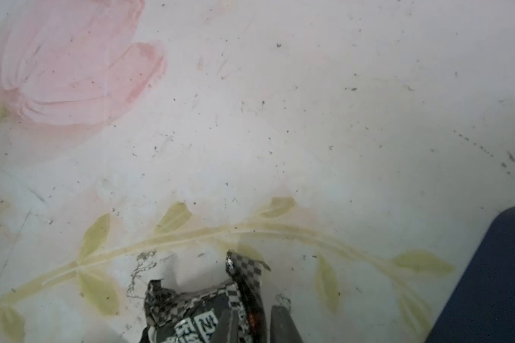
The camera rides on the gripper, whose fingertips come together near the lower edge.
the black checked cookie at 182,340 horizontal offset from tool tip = Left by 3.0 cm.
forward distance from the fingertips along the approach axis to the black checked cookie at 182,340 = 0.5 cm.
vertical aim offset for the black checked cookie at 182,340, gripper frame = Down by 1.8 cm.
